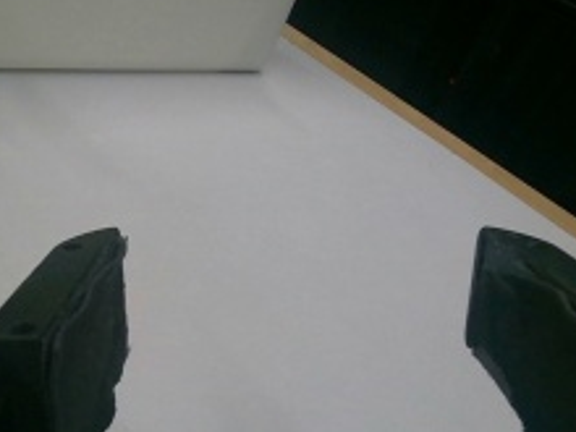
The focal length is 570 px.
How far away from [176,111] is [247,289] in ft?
0.531

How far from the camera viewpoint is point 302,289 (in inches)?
10.65

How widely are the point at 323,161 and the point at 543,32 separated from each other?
146.8 centimetres

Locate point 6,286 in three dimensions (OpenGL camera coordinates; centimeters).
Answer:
(-10.6, -2.7, -20.7)

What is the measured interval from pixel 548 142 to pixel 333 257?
6.207 ft

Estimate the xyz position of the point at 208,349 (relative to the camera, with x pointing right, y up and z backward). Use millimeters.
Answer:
(-31, -52, -220)

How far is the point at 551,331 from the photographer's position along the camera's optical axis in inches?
3.21

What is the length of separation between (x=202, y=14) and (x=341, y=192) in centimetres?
15.8

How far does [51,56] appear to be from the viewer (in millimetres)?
341

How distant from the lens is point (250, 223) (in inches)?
11.76

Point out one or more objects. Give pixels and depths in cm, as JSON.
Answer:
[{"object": "bin", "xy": [87, 9], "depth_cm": 33.5}]

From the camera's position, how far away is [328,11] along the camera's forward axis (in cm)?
171.1

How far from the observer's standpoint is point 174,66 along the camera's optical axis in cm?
40.9

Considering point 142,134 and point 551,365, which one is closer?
point 551,365

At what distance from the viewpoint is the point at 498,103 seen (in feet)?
5.838

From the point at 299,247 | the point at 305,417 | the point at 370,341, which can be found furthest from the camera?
the point at 299,247

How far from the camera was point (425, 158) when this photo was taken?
454 millimetres

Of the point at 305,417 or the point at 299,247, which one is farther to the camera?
the point at 299,247
